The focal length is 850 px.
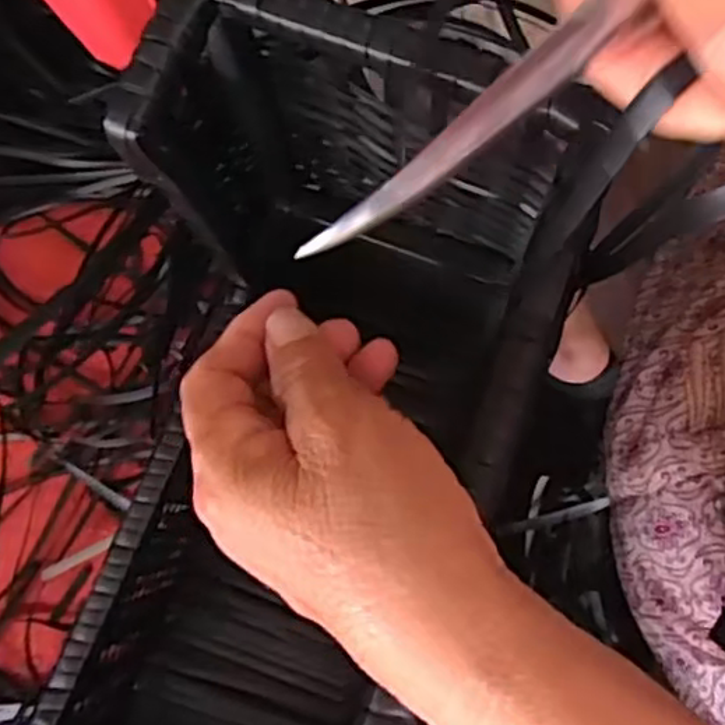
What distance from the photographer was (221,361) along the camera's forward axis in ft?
0.95

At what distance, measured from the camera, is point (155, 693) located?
74.6 cm

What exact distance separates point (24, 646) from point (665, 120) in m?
0.78

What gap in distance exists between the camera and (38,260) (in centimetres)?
93.0

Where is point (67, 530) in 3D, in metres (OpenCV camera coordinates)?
(-0.267, 0.147, 0.831)

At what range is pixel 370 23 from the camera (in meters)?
0.32

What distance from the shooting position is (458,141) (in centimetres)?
18.9

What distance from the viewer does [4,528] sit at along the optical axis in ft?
2.76

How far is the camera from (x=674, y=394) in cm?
33.5

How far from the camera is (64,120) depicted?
2.853 ft

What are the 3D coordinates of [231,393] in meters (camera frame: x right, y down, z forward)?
(-0.041, 0.008, 0.276)

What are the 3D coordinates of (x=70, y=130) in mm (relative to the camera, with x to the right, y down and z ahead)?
(-296, -242, 868)

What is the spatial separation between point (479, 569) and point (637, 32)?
0.478ft

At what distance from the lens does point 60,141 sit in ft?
2.86
